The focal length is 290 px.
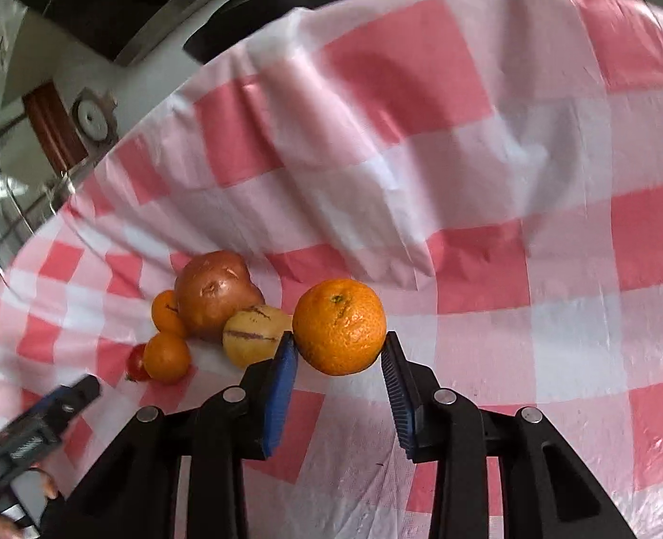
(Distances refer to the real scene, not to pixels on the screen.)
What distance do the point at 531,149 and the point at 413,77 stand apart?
6.0cm

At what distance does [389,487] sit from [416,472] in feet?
0.05

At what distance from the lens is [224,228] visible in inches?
7.57

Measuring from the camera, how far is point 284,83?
10.7cm

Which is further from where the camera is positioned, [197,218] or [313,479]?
[197,218]

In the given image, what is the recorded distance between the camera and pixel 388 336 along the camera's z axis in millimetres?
111

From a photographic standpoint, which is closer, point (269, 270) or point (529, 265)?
point (529, 265)

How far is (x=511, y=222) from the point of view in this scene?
129mm

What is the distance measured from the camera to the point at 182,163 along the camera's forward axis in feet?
0.52

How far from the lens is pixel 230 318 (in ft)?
0.56

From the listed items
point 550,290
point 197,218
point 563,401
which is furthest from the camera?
point 197,218

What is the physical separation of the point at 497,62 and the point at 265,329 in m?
0.17

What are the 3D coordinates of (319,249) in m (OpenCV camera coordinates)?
(-0.008, -0.013, 0.186)

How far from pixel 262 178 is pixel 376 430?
5.69 inches

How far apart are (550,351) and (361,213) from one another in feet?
0.41

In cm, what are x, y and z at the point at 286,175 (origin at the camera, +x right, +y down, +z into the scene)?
(-2.3, -4.9, 14.6)

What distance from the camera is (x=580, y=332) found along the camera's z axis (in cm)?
11.2

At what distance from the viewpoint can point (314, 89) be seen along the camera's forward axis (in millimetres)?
105

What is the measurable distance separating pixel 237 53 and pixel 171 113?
2.37 inches

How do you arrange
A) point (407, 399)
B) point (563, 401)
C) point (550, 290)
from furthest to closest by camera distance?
point (550, 290), point (563, 401), point (407, 399)

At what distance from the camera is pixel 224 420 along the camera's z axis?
0.211 ft

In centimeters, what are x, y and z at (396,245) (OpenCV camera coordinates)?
(3.6, -1.3, 15.8)
